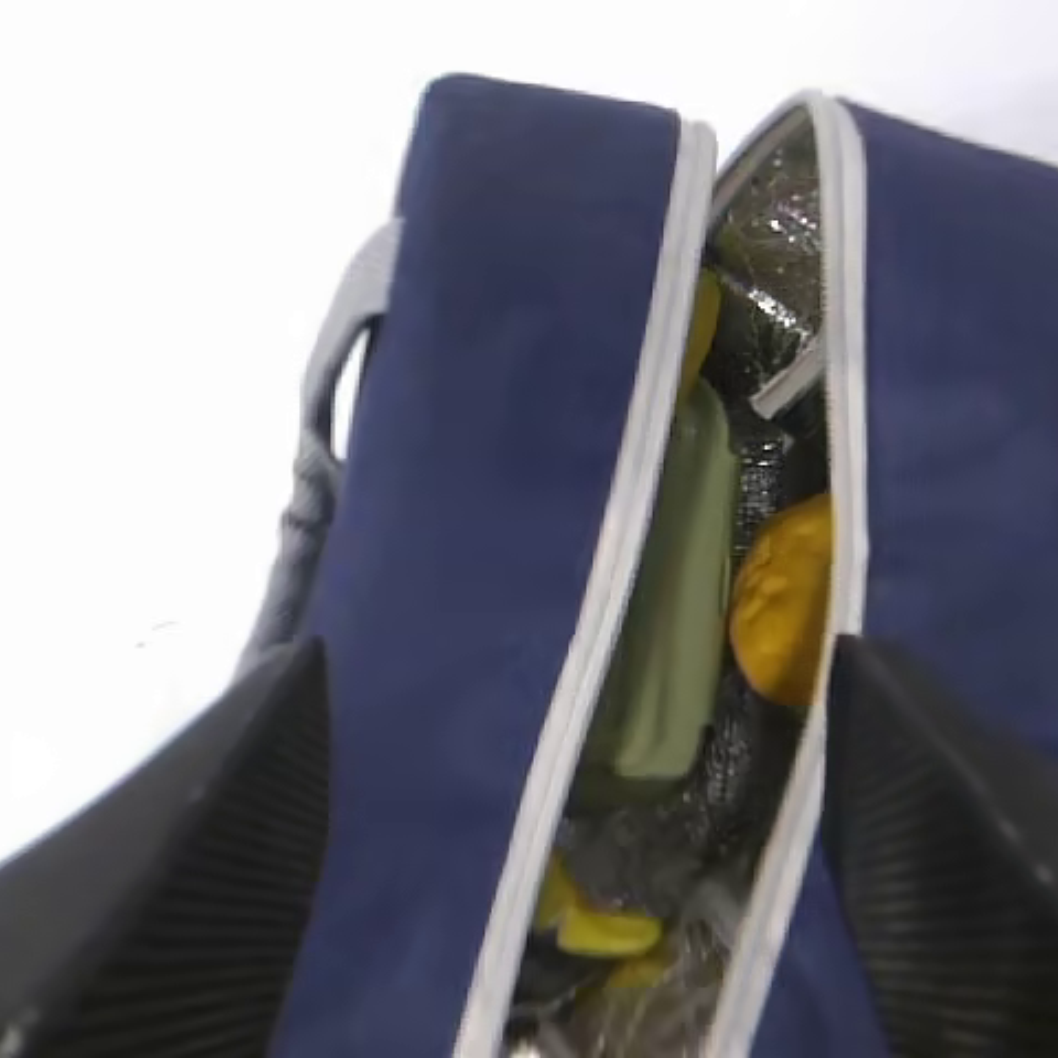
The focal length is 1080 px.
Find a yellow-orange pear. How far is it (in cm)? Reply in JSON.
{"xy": [785, 602], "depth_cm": 32.7}
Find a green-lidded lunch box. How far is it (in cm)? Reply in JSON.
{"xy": [675, 598], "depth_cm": 32.9}
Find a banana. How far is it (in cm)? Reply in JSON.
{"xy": [609, 929], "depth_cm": 28.4}
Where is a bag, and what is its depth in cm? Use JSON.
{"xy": [499, 441], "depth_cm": 20.2}
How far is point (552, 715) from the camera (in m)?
0.194
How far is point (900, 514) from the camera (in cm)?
20.3
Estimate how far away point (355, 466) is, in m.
0.209
